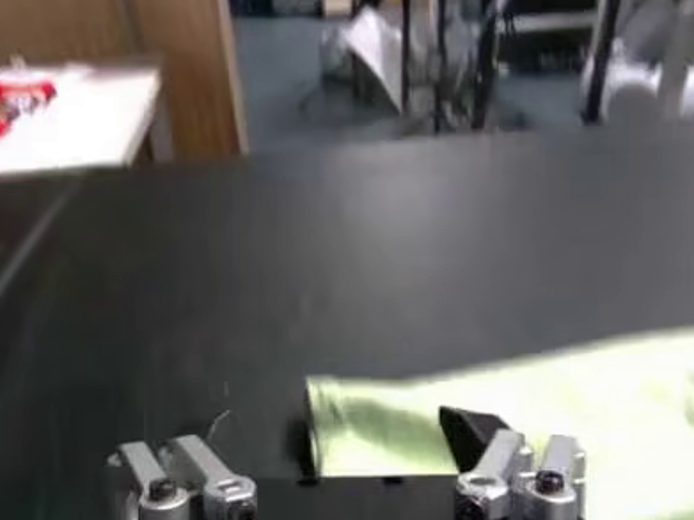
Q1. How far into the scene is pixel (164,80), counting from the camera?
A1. about 1.11 m

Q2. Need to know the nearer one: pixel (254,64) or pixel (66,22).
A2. pixel (66,22)

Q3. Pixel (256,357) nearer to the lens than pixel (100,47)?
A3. yep

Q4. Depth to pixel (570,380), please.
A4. about 0.29 m

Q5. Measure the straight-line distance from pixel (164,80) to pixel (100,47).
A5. about 0.30 m

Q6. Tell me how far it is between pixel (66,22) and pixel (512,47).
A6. about 3.25 m

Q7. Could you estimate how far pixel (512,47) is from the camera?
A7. about 3.89 m

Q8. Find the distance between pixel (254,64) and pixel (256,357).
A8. about 4.26 m

